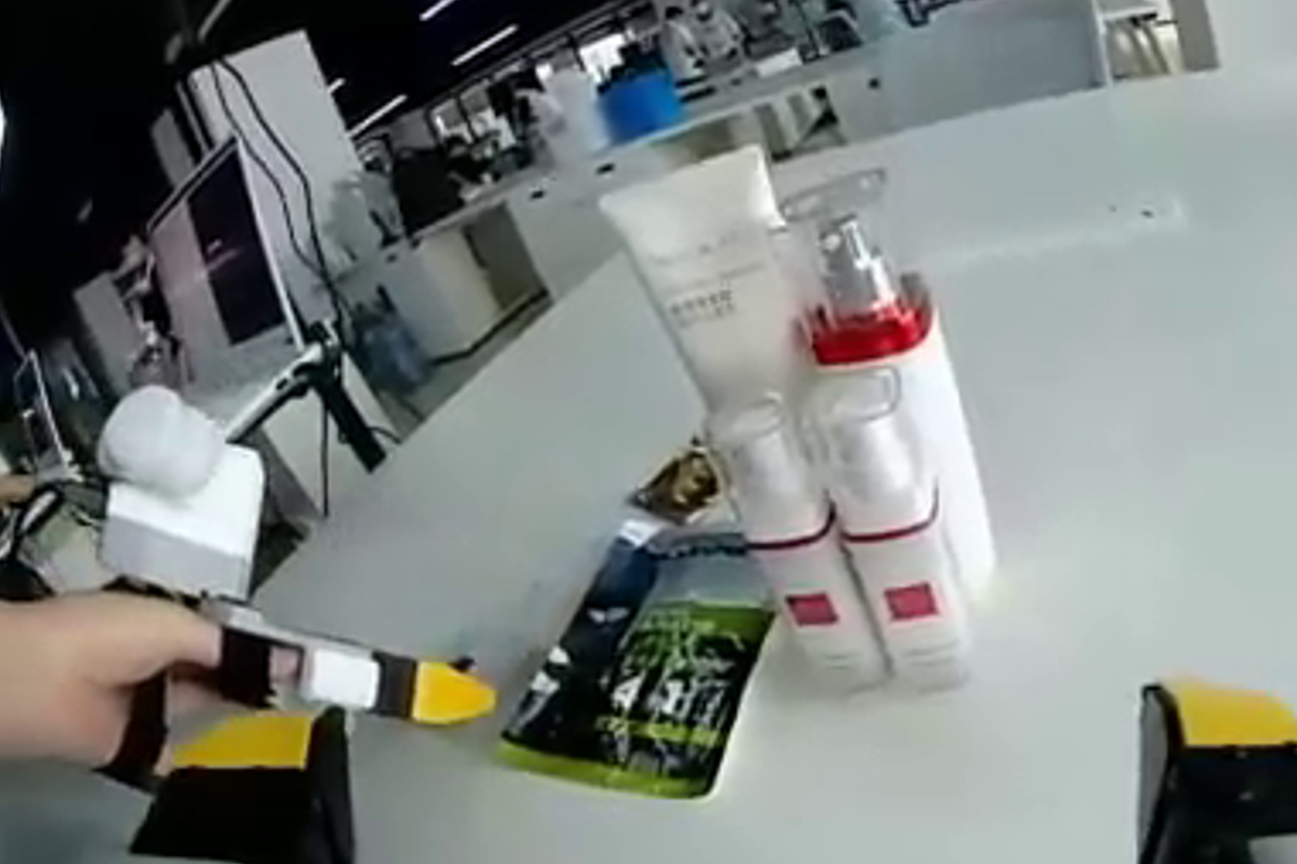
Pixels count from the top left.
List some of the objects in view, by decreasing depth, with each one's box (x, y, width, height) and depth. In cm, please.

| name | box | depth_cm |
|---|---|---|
| computer monitor | [147, 140, 153, 253] | 63.7 |
| green snack pouch | [502, 529, 273, 270] | 28.2 |
| white squeeze tube | [601, 147, 205, 263] | 23.1 |
| small white red bottle | [782, 171, 215, 427] | 21.5 |
| white squeeze tube | [703, 396, 184, 294] | 21.0 |
| white squeeze tube | [809, 369, 164, 321] | 19.4 |

